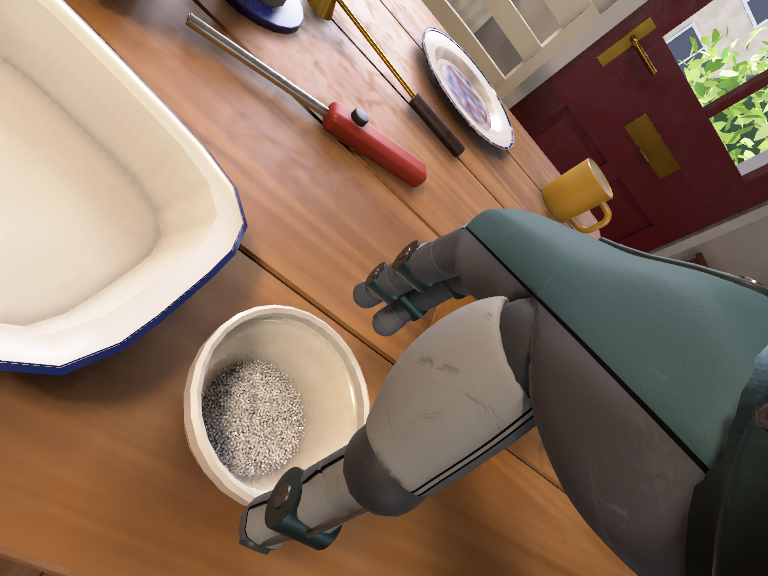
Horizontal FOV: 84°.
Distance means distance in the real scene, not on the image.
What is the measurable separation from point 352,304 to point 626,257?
0.795ft

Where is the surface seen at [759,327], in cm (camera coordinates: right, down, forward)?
(5.0, 0.5, 5.7)

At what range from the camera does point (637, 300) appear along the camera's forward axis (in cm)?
6.6

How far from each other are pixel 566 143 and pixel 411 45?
3.642 ft

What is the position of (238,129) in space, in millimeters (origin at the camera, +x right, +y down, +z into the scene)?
(-105, -114, 306)

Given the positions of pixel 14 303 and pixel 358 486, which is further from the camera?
pixel 14 303

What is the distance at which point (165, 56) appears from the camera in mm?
287

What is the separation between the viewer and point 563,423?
2.65 inches

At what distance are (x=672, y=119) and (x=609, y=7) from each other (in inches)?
16.93

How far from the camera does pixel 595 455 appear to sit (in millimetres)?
61

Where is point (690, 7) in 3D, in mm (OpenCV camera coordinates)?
(855, -782, 1183)

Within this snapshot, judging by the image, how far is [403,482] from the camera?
0.303 ft

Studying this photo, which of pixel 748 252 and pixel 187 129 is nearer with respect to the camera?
pixel 187 129

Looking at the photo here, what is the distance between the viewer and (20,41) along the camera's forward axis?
0.676 feet

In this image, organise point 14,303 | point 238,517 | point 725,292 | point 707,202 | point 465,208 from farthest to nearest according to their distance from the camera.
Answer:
point 707,202 > point 465,208 > point 238,517 > point 14,303 > point 725,292

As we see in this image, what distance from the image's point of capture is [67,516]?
6.31 inches

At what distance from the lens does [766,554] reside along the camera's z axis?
40mm

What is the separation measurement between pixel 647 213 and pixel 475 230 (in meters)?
1.827

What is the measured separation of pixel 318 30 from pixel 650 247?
1737 millimetres

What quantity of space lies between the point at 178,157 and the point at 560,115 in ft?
5.022

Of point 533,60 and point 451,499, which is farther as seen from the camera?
point 533,60

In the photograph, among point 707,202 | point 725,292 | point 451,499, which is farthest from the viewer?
point 707,202

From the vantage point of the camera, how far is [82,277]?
19.4 centimetres
